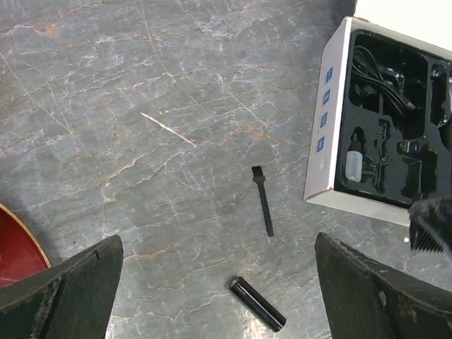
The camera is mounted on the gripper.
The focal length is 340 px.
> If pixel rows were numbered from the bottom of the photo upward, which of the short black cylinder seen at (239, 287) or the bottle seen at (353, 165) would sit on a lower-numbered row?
the short black cylinder
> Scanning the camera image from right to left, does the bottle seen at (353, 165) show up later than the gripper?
no
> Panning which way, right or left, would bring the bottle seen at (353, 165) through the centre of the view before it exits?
right
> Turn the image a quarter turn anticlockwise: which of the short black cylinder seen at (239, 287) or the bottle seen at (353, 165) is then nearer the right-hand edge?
the short black cylinder
